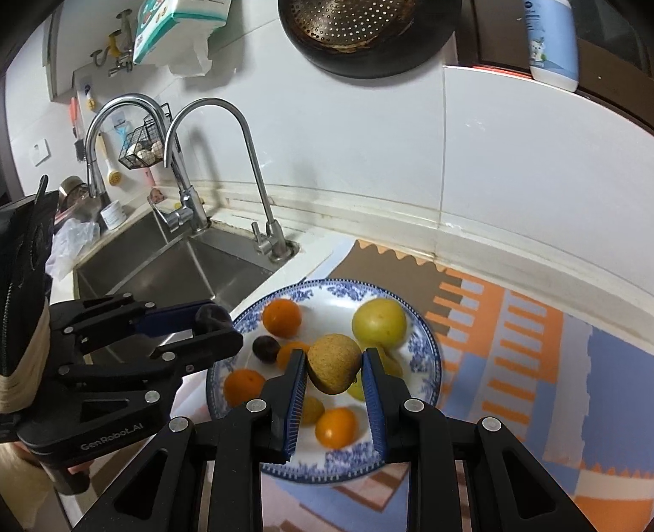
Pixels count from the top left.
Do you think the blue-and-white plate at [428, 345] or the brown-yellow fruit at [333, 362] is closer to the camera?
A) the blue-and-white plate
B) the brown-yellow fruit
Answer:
B) the brown-yellow fruit
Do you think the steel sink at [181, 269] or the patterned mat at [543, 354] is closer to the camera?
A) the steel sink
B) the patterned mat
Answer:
B) the patterned mat
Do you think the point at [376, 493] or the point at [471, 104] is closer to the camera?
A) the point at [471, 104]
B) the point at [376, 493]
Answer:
B) the point at [376, 493]
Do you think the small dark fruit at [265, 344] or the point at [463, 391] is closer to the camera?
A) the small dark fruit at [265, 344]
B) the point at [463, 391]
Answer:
B) the point at [463, 391]
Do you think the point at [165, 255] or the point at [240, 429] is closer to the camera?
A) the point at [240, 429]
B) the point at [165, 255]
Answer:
A) the point at [240, 429]
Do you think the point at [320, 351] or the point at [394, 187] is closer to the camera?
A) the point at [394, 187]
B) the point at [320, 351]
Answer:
B) the point at [320, 351]
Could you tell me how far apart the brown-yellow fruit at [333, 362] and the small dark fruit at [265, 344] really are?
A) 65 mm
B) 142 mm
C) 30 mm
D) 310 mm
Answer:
B) 142 mm
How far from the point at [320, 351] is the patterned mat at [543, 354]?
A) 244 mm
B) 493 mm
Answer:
A) 244 mm
